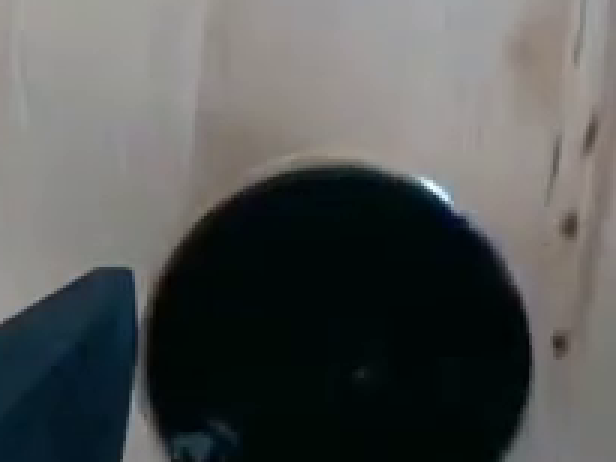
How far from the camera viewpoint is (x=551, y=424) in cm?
22.5

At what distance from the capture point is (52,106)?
22.0cm

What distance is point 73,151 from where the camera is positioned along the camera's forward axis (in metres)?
0.221

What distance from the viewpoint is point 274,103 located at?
21.9 centimetres

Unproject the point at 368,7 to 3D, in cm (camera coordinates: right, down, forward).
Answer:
(1.4, -5.1, 21.6)

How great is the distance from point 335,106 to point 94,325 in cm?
13.6

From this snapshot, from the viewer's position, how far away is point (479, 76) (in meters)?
0.217

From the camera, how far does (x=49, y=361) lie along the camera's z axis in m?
0.081

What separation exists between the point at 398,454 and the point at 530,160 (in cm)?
11.2

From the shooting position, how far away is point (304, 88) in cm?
21.8

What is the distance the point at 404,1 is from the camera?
21.6cm

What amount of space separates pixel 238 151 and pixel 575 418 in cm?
9.7

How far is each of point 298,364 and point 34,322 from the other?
0.133ft

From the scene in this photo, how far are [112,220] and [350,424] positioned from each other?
4.50 inches

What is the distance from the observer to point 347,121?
0.219 m

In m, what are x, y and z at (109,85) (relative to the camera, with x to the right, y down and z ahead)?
(-0.045, -0.033, 0.219)

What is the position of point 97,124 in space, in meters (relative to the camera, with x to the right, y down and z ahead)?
(-0.048, -0.025, 0.220)
